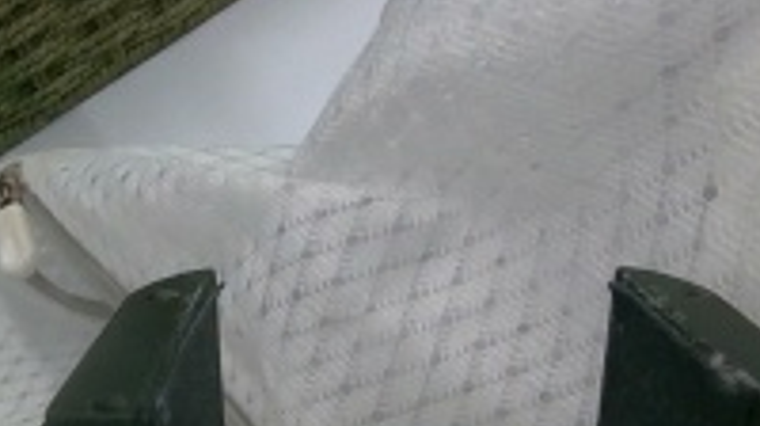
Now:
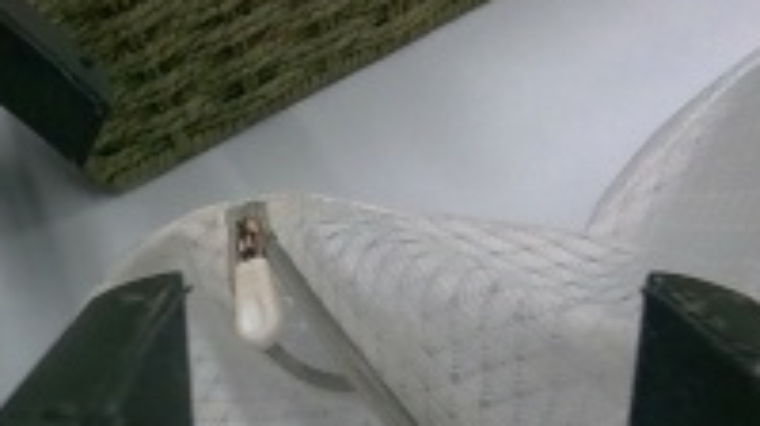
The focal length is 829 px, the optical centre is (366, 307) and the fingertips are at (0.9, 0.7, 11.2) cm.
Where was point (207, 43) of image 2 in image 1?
out of view
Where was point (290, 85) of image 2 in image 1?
[80, 79]
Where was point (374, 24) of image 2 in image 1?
[151, 16]
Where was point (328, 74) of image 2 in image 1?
[116, 66]
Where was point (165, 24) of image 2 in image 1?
out of view
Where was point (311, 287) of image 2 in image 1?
[57, 219]
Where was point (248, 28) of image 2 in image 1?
[28, 30]
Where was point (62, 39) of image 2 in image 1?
out of view
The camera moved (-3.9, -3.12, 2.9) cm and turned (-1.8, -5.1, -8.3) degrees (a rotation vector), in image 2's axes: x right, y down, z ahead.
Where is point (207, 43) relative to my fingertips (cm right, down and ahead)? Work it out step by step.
Match in image 1: out of view, so can't triangulate
Depth by eye: about 26.0 cm
Right of the camera = (x - centre x) * depth / focal length = (207 - 366) * 26.0 / 829 = -5.0 cm
Down from the camera = (y - centre y) * depth / focal length = (43 - 307) * 26.0 / 829 = -8.3 cm
From the fingertips = (right, down, depth) - fingertips = (-5.0, -8.3, 26.0) - (0.9, 0.7, 11.2) = (-5.9, -9.0, 14.8) cm
If I closed now, would that point be between the fingertips? no
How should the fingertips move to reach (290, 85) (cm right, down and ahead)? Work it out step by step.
Match in image 1: (80, 79)
Lens distortion: small
With the camera's turn undone = (80, 79) rotated by (1.8, 5.1, 8.3) degrees = (195, 24)
Disparity in x = 195 - 290 = -95 px
Pixels from centre = 195 - 366 = -171 px
Depth = (focal length * move right - pixels from centre * move ahead) / disparity = (829 * (-3.9) - (-171) * 2.9) / (-95) = (-3233.1 - (-495.9)) / (-95) = -2737.2 / (-95) = 28.8 cm
Right of the camera = (x - centre x) * depth / focal length = (290 - 366) * 28.8 / 829 = -2.6 cm
Down from the camera = (y - centre y) * depth / focal length = (85 - 307) * 28.8 / 829 = -7.7 cm
From the fingertips = (right, down, depth) - fingertips = (-2.6, -7.7, 28.8) - (0.9, 0.7, 11.2) = (-3.5, -8.4, 17.6) cm
If I closed now, would that point be between the fingertips? no
